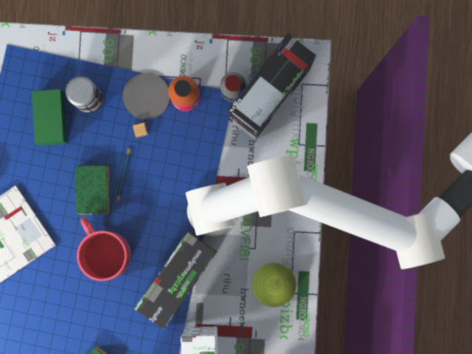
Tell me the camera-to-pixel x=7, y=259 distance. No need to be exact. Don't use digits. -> Two hundred twenty-three centimetres.
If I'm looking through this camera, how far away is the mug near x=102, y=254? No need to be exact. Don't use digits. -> Two hundred twenty-four centimetres.
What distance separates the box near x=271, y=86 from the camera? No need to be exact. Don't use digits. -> Two hundred seven centimetres.
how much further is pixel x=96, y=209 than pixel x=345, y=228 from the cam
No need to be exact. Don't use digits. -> Forty-one centimetres.
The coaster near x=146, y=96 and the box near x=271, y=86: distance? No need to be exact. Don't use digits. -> Thirty centimetres.
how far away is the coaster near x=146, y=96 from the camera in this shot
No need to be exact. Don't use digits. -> Two hundred twenty-six centimetres.
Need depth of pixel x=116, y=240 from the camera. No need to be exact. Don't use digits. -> Two hundred twenty-four centimetres.
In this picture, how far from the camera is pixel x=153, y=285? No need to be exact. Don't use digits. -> Two hundred fifteen centimetres.
